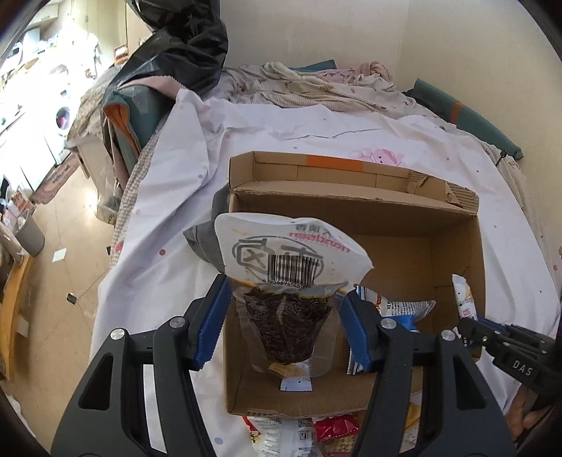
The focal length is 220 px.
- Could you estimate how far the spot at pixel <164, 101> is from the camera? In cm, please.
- Roughly 38.0 cm
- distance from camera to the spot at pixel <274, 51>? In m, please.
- Roughly 1.132 m
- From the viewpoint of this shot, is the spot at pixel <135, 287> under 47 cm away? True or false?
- True
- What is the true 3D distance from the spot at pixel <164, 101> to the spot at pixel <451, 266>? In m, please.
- Roughly 0.622 m
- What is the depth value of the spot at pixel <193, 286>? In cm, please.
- Roughly 26.5 cm
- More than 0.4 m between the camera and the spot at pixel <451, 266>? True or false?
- False
